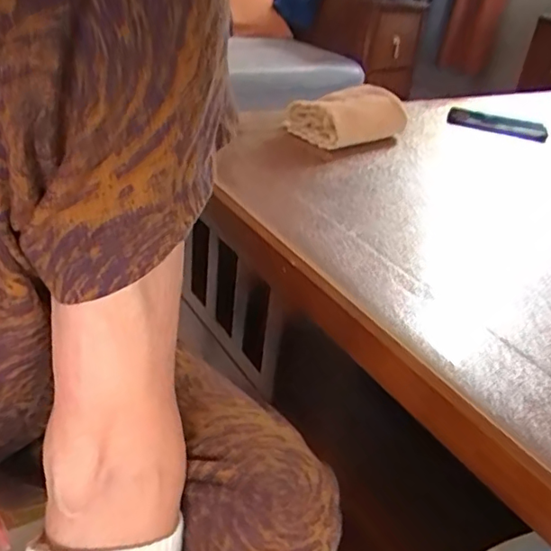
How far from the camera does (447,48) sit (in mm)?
2644

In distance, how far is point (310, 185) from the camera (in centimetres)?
59.2

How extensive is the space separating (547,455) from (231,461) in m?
0.176

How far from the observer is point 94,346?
24.6 cm

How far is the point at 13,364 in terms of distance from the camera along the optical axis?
0.285 m

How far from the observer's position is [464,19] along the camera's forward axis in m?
2.502

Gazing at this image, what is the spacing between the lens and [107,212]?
8.79 inches

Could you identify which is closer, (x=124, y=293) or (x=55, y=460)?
(x=124, y=293)

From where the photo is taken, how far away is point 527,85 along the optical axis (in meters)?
1.780

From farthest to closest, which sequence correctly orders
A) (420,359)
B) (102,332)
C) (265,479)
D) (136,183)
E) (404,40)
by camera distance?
(404,40)
(420,359)
(265,479)
(102,332)
(136,183)

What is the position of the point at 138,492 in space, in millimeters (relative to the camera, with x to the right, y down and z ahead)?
(-67, 106, 275)

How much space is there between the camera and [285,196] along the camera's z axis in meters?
0.558

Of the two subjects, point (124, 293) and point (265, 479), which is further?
point (265, 479)

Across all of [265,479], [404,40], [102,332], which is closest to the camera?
[102,332]

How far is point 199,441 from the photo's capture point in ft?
1.082

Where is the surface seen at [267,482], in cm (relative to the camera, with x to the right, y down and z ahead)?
(-0.4, 11.6, 31.6)

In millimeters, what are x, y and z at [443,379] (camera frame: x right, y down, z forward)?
(105, 65, 351)

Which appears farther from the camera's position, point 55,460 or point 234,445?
point 234,445

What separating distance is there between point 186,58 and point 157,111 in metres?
0.022

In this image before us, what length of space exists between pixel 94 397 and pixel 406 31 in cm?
169.0

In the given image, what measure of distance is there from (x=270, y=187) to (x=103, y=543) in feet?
1.226

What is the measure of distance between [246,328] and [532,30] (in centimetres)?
165.7

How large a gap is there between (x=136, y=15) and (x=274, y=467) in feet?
0.803
